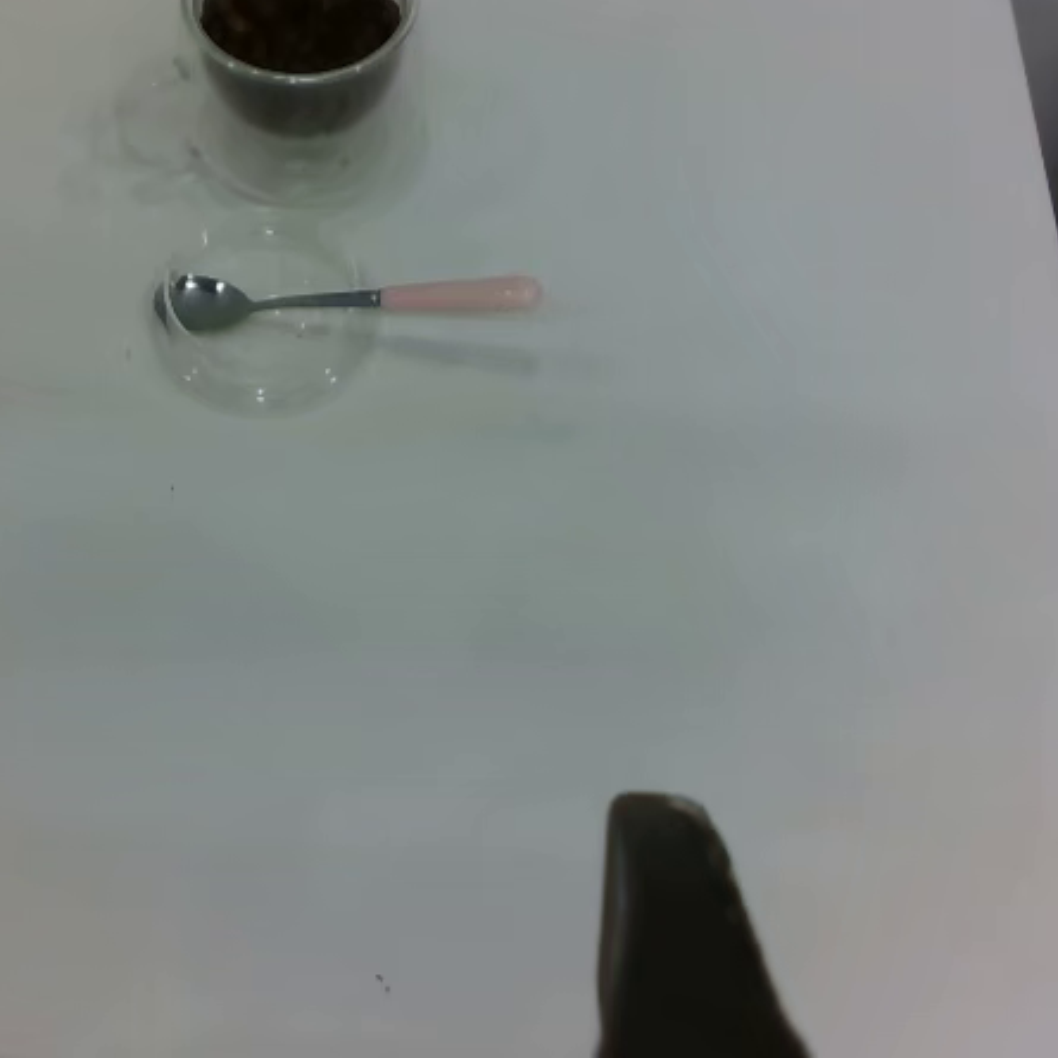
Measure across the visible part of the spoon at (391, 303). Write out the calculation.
Actual span: about 14.8 cm
Endpoints: (155, 303), (538, 303)
Span in the image = 538 - 155 = 383 px
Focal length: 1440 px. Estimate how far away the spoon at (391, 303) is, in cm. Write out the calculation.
Distance = focal length * actual span / span in the image = 1440 * 14.8 / 383 = 55.6 cm
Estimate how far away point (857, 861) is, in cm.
46.2
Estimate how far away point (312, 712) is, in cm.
48.5
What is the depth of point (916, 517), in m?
0.52
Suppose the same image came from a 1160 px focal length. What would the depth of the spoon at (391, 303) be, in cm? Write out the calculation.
Distance = focal length * actual span / span in the image = 1160 * 14.8 / 383 = 44.8 cm
